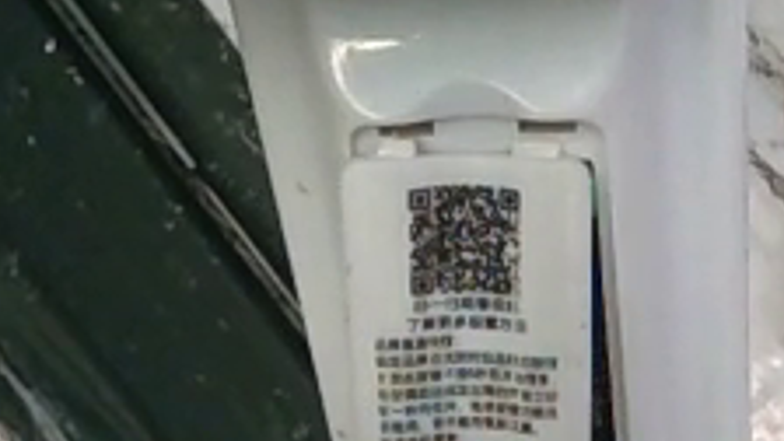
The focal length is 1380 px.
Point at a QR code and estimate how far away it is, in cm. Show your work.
Position in the image: (467, 250)
Endpoints: (411, 241), (519, 241)
Size in pixels = 519 - 411 = 108 px
Real size ~ 1.0 cm
Depth = focal length * real size / size in pixels = 1380 * 1.0 / 108 = 12.8 cm
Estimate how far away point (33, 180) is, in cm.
31.4
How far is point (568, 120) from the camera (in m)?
0.13
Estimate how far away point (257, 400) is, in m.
0.32
